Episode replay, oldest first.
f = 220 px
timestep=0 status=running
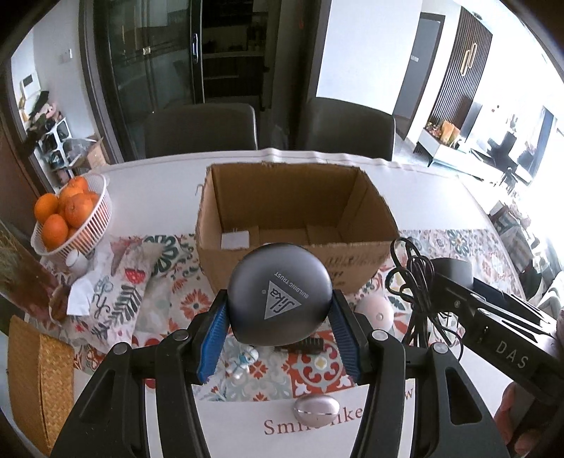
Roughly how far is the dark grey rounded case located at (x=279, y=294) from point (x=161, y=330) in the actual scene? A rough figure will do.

distance from the dark grey rounded case located at (x=279, y=294) to point (x=161, y=330) is roughly 29 cm

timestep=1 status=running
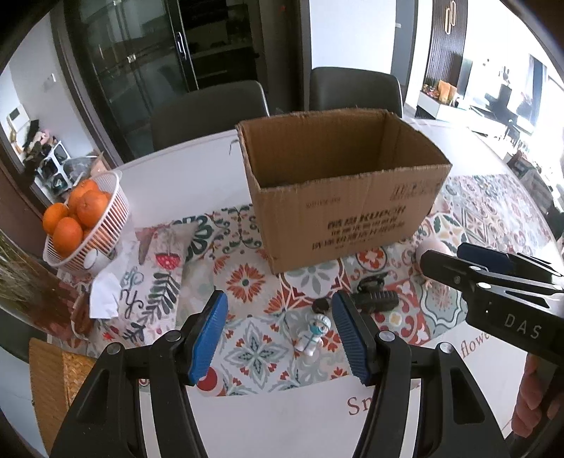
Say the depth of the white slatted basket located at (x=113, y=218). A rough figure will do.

The white slatted basket located at (x=113, y=218) has a depth from the camera of 33 cm.

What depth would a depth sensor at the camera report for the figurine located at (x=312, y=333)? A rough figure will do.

The z-distance from the camera to the figurine located at (x=312, y=333) is 23 cm.

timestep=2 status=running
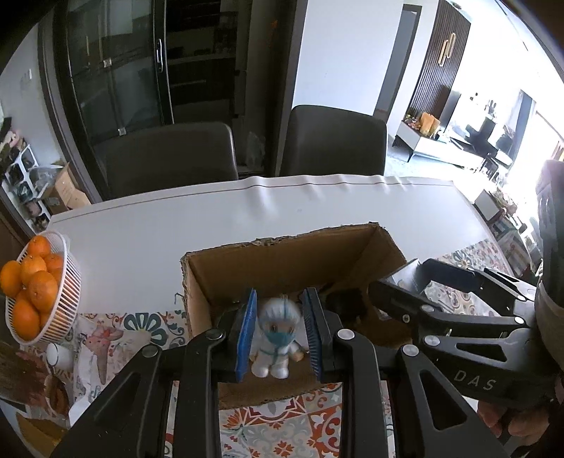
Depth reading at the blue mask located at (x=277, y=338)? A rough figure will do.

The range from the camera to the blue mask located at (x=277, y=338) is 11 cm.

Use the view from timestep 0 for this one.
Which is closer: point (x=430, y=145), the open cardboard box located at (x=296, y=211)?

In the comparison between point (x=430, y=145) and the open cardboard box located at (x=296, y=211), the closer to the camera is the open cardboard box located at (x=296, y=211).

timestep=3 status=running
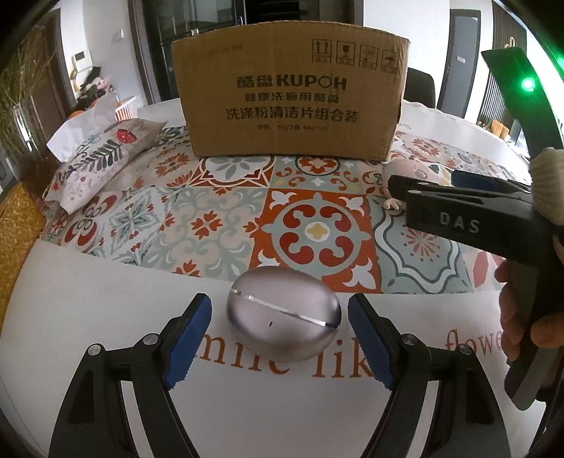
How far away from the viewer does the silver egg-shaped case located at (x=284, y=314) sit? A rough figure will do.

The distance between the camera and the silver egg-shaped case located at (x=284, y=314) comes out to 10 cm.

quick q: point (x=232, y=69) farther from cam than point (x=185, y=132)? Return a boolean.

false

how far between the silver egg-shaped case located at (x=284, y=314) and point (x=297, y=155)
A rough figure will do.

Straight-line distance, the silver egg-shaped case located at (x=284, y=314) to point (x=297, y=155): 19 cm.

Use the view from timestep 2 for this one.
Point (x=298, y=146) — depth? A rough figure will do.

The range from the camera to point (x=298, y=146) is 65 cm.

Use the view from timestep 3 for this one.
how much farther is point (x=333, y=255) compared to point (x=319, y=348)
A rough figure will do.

Measured from the camera, point (x=333, y=255) sits behind point (x=319, y=348) by 6 cm.

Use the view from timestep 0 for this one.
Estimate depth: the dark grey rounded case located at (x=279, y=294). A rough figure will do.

The dark grey rounded case located at (x=279, y=294) is at a depth of 10 cm.

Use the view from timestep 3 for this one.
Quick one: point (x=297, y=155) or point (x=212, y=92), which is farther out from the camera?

Measured from the camera, the farther of point (x=212, y=92) and point (x=297, y=155) is point (x=297, y=155).

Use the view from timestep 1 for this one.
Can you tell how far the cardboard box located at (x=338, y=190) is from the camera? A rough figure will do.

The z-distance from the camera to the cardboard box located at (x=338, y=190) is 18 cm.

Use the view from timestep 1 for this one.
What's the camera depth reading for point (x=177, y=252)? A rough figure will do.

The distance between the lens and point (x=177, y=252) is 29 cm.

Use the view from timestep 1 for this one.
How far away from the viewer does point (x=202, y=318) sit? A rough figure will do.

From where the picture was taken, point (x=202, y=318) is about 9 cm away.

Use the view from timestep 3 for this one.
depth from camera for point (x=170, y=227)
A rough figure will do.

The depth of point (x=170, y=227) is 18 cm.

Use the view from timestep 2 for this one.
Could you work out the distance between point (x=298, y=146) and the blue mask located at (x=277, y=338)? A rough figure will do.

From point (x=298, y=146) to the blue mask located at (x=277, y=338) it is 65 cm.

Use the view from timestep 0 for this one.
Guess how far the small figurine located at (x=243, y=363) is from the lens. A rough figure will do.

From where the picture was taken, the small figurine located at (x=243, y=363) is about 26 cm away.

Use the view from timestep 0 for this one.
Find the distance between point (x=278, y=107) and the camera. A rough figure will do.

Along the camera's viewing axis, point (x=278, y=107) is 140 cm out.

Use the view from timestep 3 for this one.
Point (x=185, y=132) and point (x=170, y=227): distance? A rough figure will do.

The segment joining point (x=185, y=132) and point (x=170, y=227) has a length of 23 cm.

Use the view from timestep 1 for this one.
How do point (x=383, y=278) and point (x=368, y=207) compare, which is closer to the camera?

Weighing point (x=383, y=278) against point (x=368, y=207) for camera distance, the nearer is point (x=368, y=207).

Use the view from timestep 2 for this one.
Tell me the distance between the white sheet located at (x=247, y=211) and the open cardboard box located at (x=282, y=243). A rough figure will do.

A string stretched from the white sheet located at (x=247, y=211) to the open cardboard box located at (x=282, y=243) would measure 24 cm.

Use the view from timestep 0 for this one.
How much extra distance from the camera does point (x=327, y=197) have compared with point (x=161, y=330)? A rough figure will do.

The distance from the camera to point (x=327, y=197) exceeds that to point (x=161, y=330) by 7 cm.

